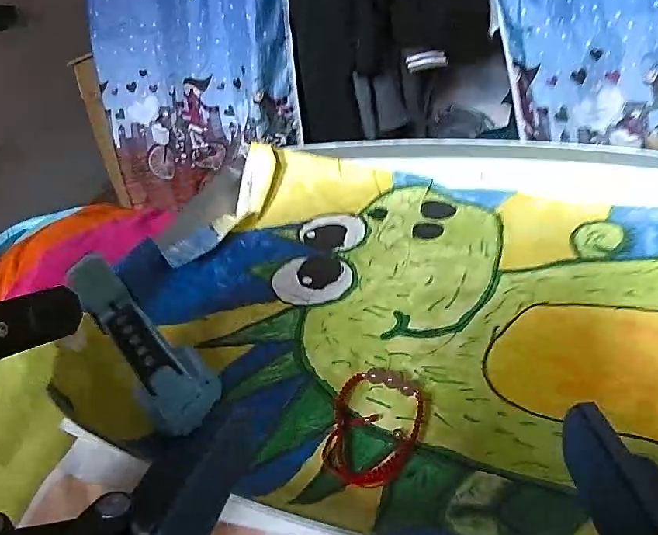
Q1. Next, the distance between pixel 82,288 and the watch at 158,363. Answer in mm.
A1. 50

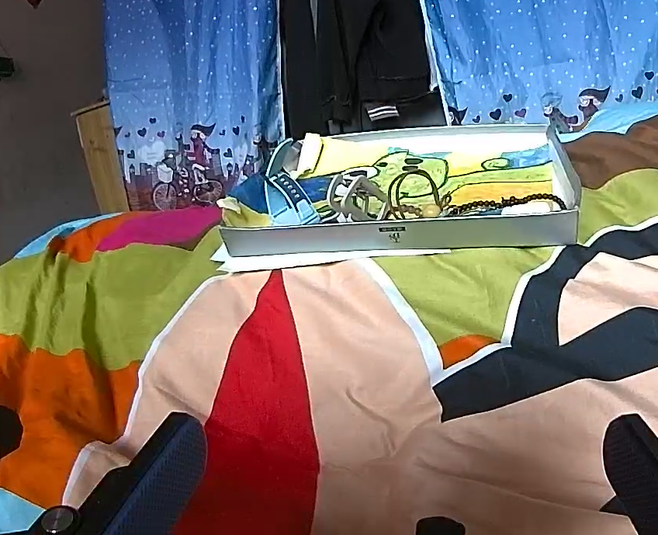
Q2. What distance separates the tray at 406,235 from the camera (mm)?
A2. 418

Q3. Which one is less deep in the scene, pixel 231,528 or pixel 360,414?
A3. pixel 231,528

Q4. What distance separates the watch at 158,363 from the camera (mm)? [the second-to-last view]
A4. 211

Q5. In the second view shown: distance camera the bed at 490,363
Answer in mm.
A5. 318

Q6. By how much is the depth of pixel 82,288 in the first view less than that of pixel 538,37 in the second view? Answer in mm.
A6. 741

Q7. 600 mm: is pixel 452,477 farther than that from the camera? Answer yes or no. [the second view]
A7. No.

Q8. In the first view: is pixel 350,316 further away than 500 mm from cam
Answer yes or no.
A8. No.

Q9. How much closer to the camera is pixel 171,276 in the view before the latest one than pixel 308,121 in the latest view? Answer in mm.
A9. 904

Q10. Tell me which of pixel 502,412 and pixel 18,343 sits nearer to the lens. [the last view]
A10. pixel 502,412

